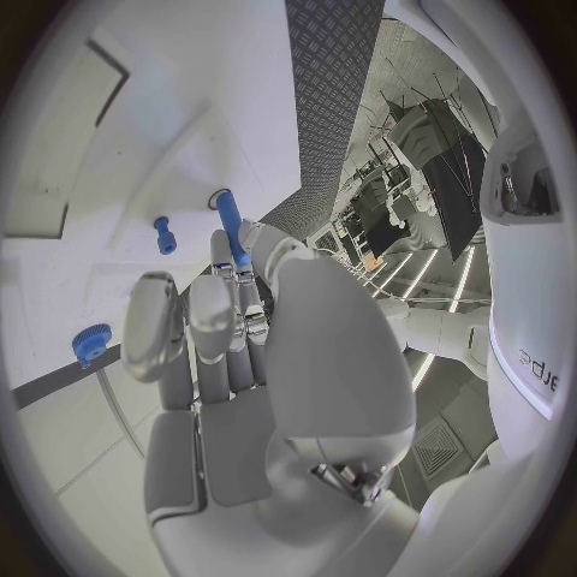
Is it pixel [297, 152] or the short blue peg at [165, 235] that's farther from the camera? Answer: Pixel [297, 152]
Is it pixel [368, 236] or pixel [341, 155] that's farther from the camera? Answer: Pixel [368, 236]
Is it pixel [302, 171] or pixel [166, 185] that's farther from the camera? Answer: Pixel [302, 171]
